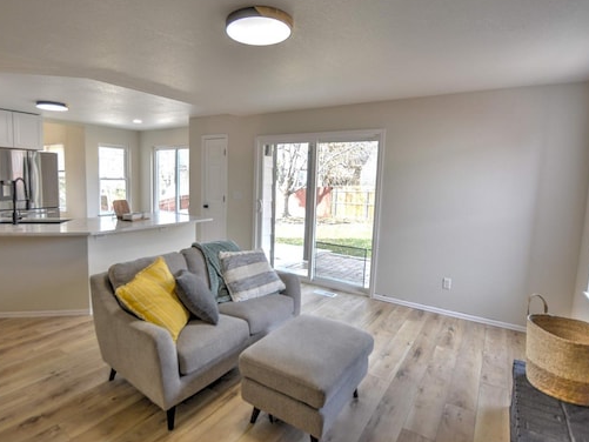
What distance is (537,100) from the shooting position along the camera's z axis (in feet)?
10.8

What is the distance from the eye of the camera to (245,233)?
16.8 feet

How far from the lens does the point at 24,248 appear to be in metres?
3.05

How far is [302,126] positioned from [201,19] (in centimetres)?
266

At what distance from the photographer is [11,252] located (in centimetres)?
303

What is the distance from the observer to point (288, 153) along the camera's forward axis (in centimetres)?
473

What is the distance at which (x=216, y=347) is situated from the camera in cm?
209

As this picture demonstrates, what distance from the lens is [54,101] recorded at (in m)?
4.10

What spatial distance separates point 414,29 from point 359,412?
93.2 inches

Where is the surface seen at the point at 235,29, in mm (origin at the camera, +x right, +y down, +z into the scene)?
(-343, -1100, 1897)

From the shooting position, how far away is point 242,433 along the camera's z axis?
1907 mm

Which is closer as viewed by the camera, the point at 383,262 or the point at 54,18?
the point at 54,18

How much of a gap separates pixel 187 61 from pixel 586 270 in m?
3.72

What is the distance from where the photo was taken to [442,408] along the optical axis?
2266 mm

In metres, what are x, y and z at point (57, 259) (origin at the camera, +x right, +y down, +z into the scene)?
(-2.36, 0.38, 3.17)

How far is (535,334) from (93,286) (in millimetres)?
2543

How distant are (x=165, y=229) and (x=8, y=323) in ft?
5.87

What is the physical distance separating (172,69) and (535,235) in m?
3.70

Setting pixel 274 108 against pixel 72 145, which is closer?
pixel 274 108

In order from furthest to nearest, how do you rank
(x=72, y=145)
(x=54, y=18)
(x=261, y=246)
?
1. (x=72, y=145)
2. (x=261, y=246)
3. (x=54, y=18)

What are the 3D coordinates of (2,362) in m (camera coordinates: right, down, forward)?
(-2.16, 1.05, 2.35)

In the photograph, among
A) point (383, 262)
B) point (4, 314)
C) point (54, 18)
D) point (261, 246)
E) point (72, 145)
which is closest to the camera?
point (54, 18)

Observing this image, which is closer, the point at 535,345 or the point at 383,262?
the point at 535,345
